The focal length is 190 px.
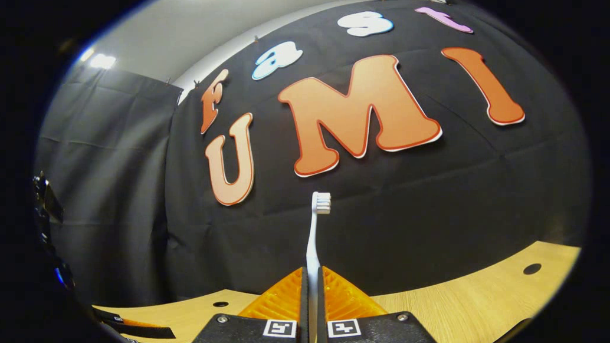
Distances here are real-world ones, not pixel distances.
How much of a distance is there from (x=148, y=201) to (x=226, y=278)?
609 millimetres

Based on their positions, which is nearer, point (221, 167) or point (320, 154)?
point (320, 154)

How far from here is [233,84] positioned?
0.71 meters

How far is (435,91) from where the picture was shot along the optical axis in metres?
0.33

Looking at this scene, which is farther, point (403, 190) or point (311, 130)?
point (311, 130)

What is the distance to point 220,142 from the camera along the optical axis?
68.5 cm

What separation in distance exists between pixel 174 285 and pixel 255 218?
76.3 cm

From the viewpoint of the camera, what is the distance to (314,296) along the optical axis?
0.10 meters

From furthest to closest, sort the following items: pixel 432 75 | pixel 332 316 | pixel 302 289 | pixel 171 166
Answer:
1. pixel 171 166
2. pixel 432 75
3. pixel 302 289
4. pixel 332 316

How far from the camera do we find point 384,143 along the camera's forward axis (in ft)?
1.29

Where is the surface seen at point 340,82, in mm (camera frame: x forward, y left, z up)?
(454, -93, 274)

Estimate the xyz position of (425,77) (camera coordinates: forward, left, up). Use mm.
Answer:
(342, -292, 276)

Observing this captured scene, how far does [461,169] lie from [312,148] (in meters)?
0.37

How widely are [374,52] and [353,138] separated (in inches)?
12.68

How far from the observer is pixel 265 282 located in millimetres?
513

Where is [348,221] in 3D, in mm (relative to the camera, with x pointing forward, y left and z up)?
(425, -104, -133)

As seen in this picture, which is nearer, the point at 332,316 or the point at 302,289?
the point at 332,316

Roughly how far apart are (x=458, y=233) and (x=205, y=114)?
107.2 centimetres

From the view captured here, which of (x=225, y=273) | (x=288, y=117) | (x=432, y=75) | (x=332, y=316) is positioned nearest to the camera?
(x=332, y=316)

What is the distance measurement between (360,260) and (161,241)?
98.0cm

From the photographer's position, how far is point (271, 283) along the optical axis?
0.50m

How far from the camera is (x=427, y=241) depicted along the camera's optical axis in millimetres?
330

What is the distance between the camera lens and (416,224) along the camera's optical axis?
34.9cm
